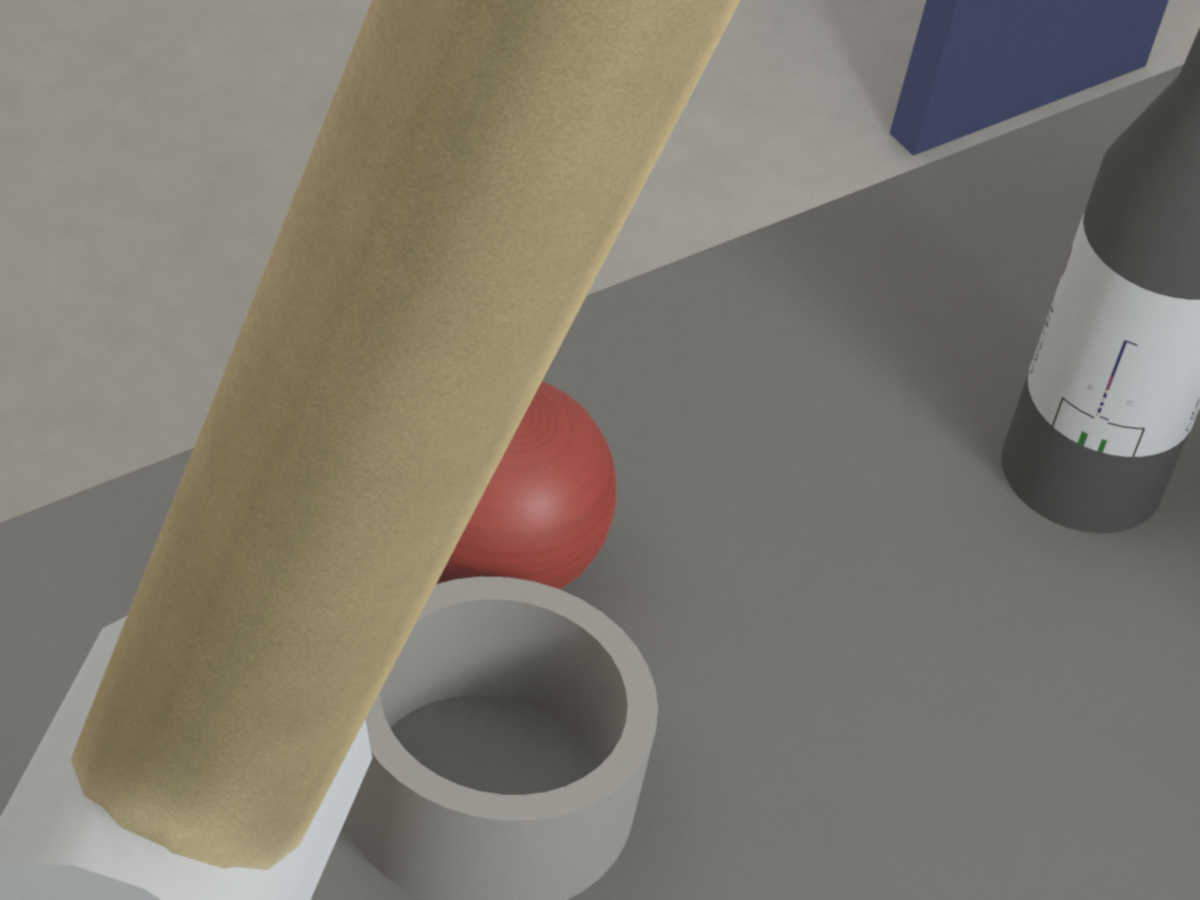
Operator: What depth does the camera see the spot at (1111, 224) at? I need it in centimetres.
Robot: 96.9 cm.
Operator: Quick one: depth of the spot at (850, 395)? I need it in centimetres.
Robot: 108.5 cm.
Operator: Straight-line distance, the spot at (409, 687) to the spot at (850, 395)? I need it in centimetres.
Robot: 22.9 cm.
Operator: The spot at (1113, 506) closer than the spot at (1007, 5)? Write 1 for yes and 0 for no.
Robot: 1
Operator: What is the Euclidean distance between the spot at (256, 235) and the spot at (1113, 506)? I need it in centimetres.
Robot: 136.2 cm.
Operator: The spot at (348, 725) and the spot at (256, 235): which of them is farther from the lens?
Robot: The spot at (256, 235).
